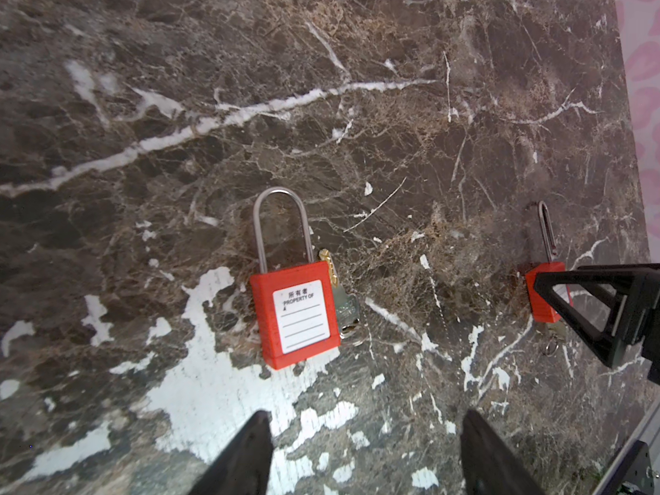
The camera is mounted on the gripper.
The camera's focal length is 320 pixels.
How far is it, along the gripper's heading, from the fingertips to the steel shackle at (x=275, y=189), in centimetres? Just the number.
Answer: 10.6
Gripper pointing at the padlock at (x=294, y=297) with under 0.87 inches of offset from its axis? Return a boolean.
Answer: False
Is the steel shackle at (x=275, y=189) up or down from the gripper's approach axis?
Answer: up
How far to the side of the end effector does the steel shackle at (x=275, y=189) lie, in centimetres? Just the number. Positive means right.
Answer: -4.5
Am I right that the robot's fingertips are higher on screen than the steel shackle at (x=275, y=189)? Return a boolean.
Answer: False
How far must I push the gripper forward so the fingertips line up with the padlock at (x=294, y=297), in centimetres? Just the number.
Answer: 7.6
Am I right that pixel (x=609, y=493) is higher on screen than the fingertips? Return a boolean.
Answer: False
